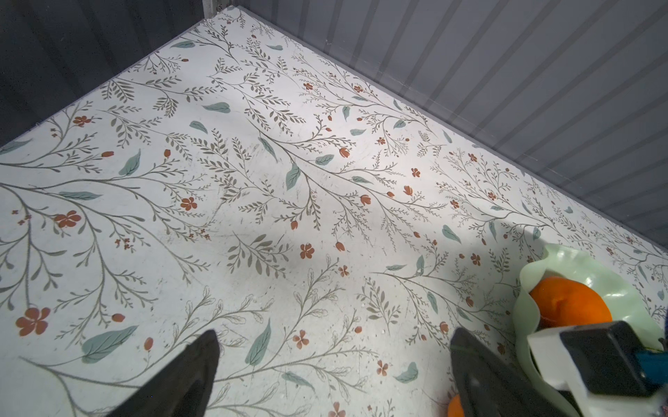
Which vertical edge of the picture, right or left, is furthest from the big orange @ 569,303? left
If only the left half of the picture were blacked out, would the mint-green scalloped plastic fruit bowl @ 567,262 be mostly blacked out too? no
